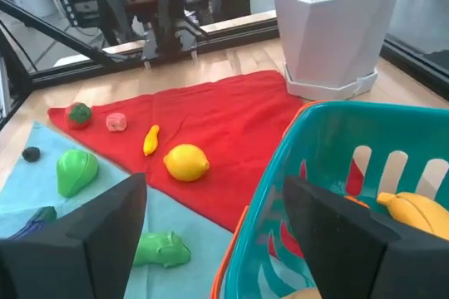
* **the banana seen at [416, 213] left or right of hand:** Right
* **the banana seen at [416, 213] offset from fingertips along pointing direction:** 0.081 m
